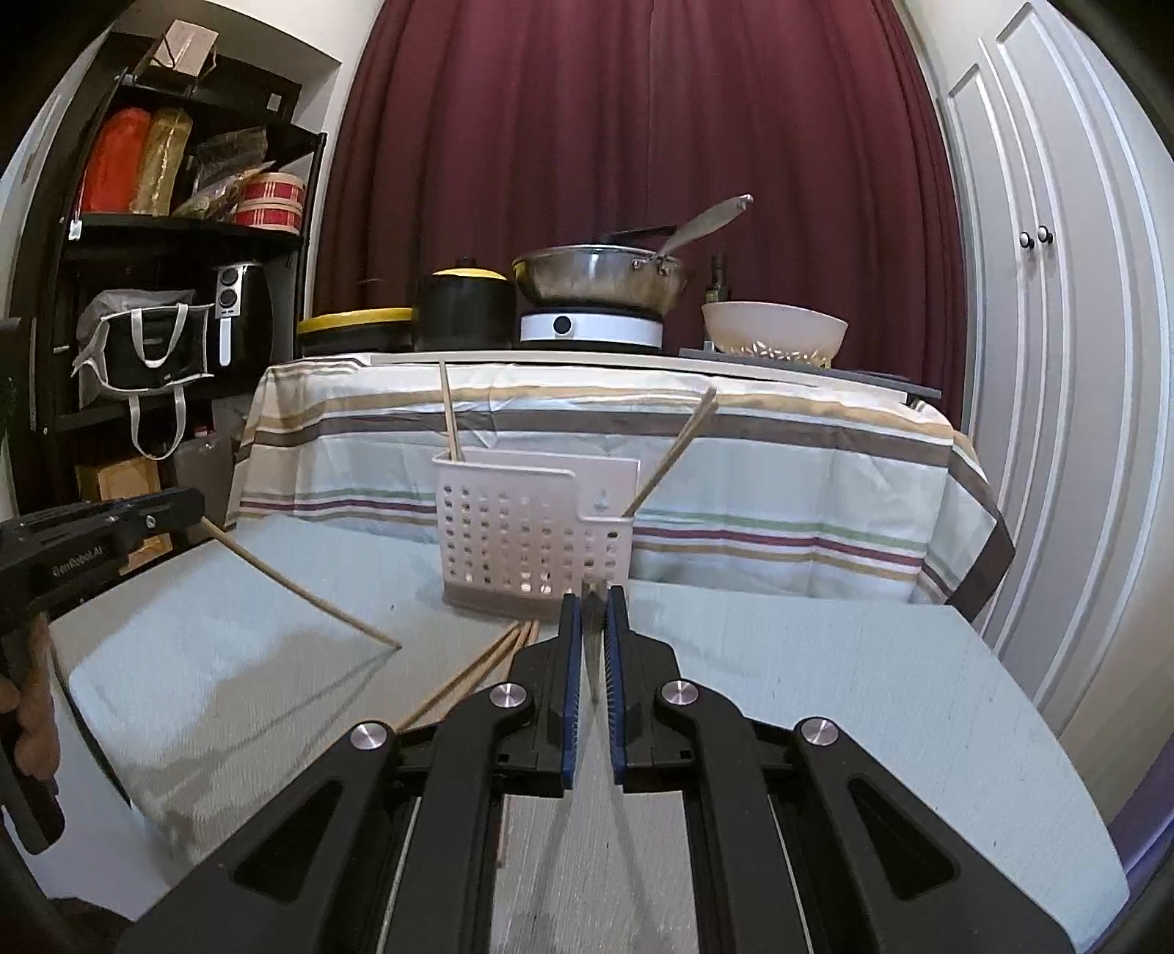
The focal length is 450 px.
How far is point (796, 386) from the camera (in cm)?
53.1
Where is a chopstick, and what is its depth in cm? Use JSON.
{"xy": [706, 405], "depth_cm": 30.7}
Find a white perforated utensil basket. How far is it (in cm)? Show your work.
Position in the image: (523, 525)
Opposite edges: (438, 529), (631, 542)
Size in pixels = sqrt((631 - 438)**2 + (542 - 529)**2) = 193 px
Actual size ~ 18.2 cm
Depth = focal length * actual size / size in pixels = 450 * 18.2 / 193 = 42.4 cm
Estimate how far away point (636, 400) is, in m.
0.548
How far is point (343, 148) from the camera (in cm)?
92.1
